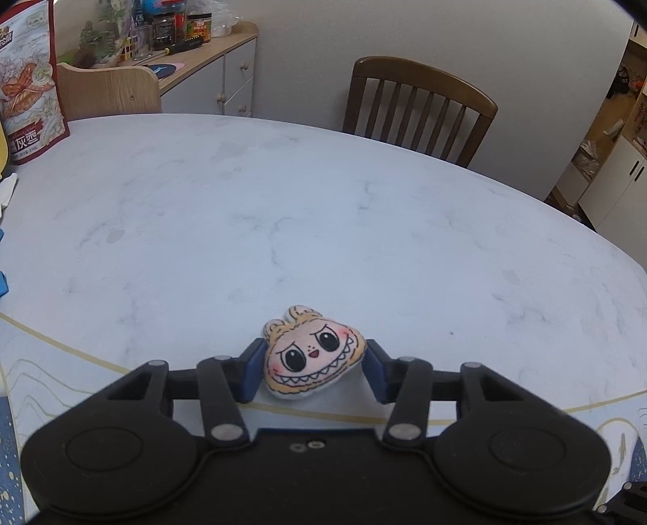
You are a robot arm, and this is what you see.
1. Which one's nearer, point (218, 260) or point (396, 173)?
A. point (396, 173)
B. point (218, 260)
B.
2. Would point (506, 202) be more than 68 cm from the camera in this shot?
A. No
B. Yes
A.
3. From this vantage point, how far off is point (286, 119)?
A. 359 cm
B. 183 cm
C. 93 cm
C.
